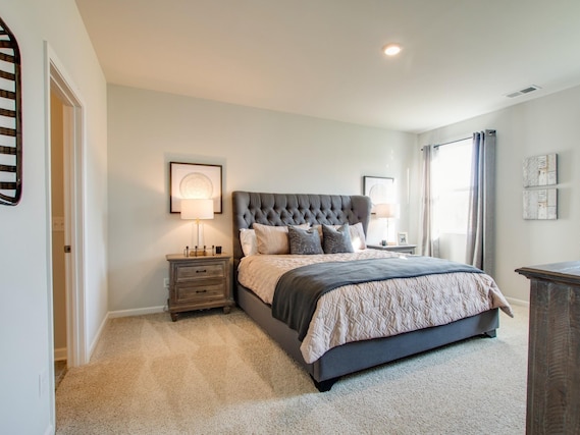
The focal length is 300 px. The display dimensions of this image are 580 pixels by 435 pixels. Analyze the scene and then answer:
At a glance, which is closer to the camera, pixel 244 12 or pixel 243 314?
pixel 244 12

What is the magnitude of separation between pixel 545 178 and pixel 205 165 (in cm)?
427

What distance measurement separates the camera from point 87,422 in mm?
1787

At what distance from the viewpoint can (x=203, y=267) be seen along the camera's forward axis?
351cm

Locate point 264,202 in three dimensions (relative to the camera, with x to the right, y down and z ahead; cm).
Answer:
(-34, -21, 412)

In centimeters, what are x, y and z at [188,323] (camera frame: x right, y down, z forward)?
(-112, 117, 336)

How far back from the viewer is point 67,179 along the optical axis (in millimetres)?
2360

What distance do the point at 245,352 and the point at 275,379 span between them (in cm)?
51

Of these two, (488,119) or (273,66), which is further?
(488,119)

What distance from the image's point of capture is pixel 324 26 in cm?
238

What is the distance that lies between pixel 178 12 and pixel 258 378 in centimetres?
276

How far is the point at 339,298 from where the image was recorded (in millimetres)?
2095

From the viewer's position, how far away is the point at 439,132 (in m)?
5.03

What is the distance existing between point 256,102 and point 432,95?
226 cm

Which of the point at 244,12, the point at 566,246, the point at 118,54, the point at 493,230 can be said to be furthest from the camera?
the point at 493,230

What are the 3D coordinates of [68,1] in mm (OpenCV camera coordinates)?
(-1467, -1437, 2062)

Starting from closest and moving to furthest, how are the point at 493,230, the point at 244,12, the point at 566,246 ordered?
the point at 244,12 → the point at 566,246 → the point at 493,230

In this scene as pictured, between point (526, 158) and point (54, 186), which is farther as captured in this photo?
point (526, 158)

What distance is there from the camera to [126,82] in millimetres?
3496

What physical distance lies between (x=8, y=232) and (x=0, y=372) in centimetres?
53

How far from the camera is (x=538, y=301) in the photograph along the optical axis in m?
1.12

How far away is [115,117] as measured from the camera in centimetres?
356

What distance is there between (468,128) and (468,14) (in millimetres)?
2755
